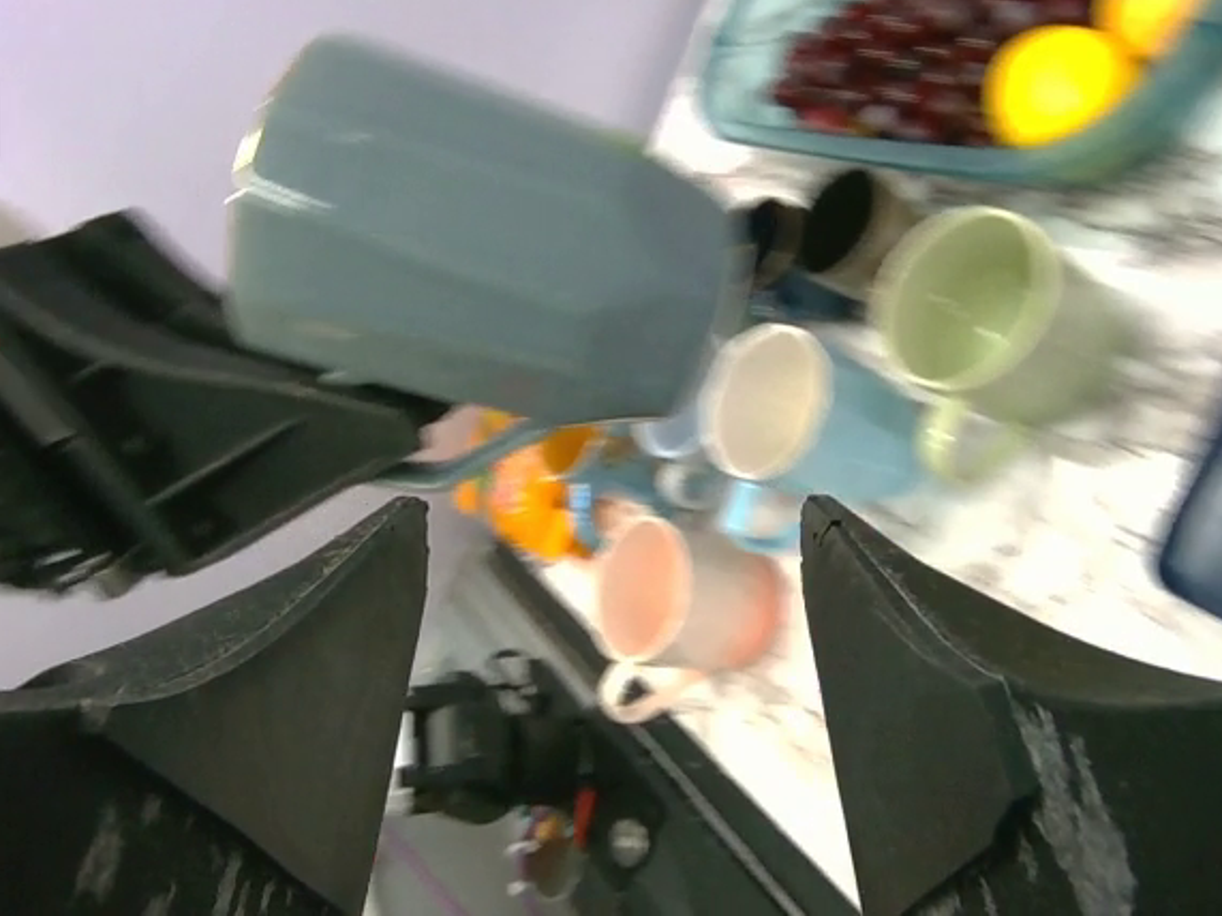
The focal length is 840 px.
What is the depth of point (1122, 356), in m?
0.404
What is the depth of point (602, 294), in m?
0.193
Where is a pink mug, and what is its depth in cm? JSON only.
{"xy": [688, 604], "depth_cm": 48.8}
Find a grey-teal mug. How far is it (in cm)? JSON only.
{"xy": [439, 240], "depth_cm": 18.1}
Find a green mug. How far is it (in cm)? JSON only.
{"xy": [1006, 311], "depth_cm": 45.4}
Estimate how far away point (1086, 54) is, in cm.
40.2
